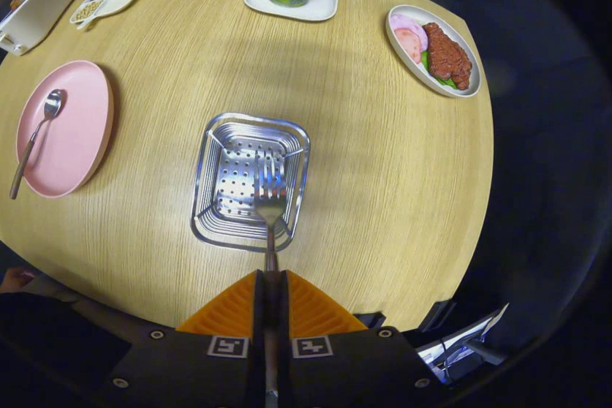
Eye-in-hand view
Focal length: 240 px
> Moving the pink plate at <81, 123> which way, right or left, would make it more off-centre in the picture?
left
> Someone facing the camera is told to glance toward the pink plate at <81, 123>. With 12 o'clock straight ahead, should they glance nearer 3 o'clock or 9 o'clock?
3 o'clock
